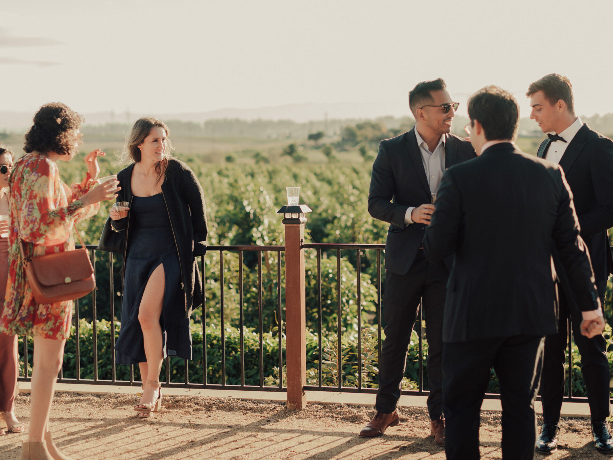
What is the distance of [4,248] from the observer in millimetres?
4367

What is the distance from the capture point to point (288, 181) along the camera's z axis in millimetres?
30049

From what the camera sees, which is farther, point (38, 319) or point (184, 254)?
point (184, 254)

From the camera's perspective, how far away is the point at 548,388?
4.00 m

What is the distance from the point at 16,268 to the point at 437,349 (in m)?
2.28

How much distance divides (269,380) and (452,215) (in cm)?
399

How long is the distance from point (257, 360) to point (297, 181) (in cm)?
2304

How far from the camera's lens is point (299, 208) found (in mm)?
4762

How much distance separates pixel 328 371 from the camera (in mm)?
7594

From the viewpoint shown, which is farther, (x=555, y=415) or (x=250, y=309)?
(x=250, y=309)

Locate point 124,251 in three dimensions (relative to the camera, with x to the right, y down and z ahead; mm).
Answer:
(-1175, 139, 4705)

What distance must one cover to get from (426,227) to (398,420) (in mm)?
1321

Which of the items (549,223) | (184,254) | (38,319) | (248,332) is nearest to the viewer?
(549,223)

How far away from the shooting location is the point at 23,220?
353cm

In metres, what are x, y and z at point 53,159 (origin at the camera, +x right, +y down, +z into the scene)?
(-1.27, -0.36, 3.68)

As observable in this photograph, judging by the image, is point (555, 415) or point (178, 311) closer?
point (555, 415)

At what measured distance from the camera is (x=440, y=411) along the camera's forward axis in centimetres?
412

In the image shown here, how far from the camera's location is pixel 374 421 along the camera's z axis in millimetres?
4328

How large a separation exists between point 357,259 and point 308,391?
1035 mm

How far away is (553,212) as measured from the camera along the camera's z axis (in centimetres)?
283

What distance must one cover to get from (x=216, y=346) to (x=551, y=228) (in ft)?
18.3

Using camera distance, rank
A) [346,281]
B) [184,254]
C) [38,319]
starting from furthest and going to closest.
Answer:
[346,281] > [184,254] > [38,319]

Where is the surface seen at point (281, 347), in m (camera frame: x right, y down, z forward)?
(-0.20, 0.92, 5.66)
